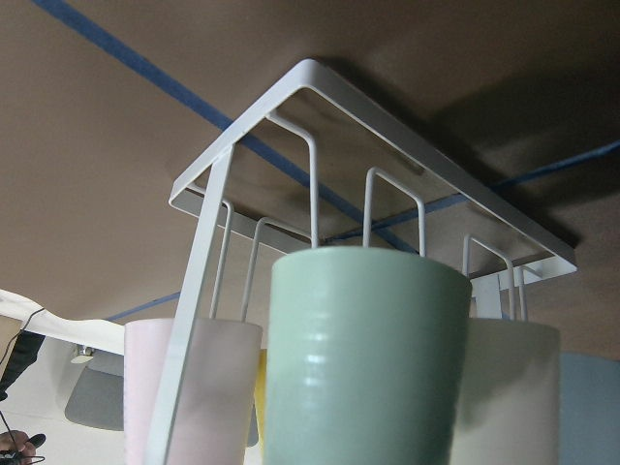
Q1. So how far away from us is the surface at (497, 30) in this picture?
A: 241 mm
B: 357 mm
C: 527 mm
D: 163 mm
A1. D

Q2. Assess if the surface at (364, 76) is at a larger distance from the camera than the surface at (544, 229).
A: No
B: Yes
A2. A

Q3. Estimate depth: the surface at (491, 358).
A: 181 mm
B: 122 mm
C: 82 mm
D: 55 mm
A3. A

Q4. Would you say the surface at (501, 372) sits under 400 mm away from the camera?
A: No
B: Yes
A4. B

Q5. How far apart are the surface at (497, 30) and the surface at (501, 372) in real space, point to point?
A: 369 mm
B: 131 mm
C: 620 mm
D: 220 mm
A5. B

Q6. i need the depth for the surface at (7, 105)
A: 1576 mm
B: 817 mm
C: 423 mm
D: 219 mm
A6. D

